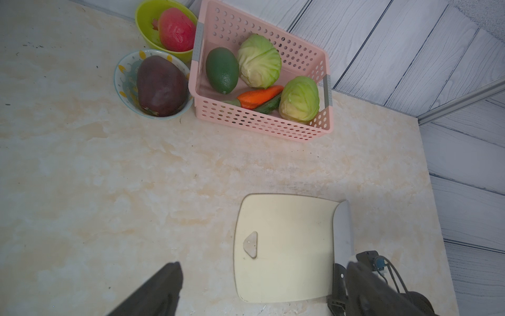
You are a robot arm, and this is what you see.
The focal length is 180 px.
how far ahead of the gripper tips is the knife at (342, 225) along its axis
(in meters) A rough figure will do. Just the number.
0.26
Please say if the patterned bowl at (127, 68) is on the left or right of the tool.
left
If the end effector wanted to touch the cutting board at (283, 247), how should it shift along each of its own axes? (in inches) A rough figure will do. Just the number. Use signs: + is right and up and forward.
+2, -9, +7
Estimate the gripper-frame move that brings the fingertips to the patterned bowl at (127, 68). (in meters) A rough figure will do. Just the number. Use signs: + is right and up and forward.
-0.21, +0.09, +0.26
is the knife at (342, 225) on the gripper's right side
yes
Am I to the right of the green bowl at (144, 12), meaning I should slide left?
yes
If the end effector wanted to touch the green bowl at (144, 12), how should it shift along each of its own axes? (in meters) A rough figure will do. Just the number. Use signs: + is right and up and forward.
-0.21, +0.17, +0.35
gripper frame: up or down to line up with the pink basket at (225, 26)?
up
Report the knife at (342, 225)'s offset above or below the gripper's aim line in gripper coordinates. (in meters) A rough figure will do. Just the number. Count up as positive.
-0.24
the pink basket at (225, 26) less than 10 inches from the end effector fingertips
no
